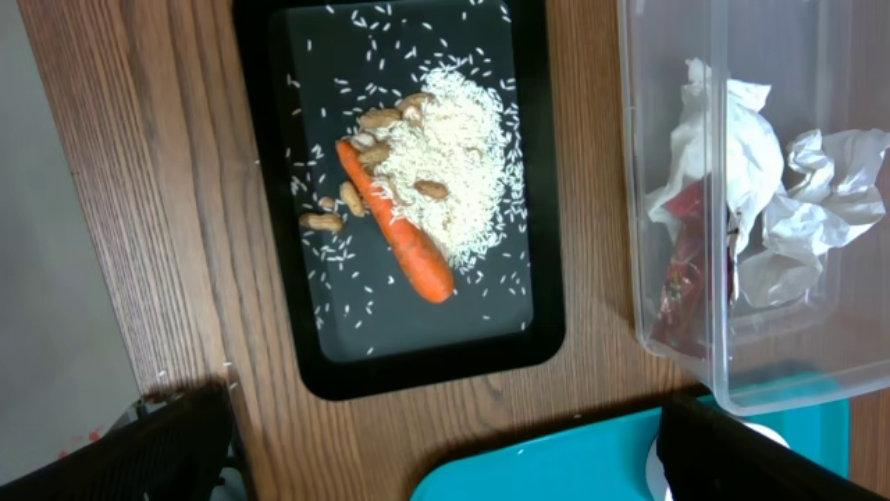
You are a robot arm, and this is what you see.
TCP lateral offset to the black tray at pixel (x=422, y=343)	19 mm to the left
side shift to align with the carrot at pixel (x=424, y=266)	15 mm to the left
the carrot camera distance	311 mm
sensor-to-black tray distance	345 mm
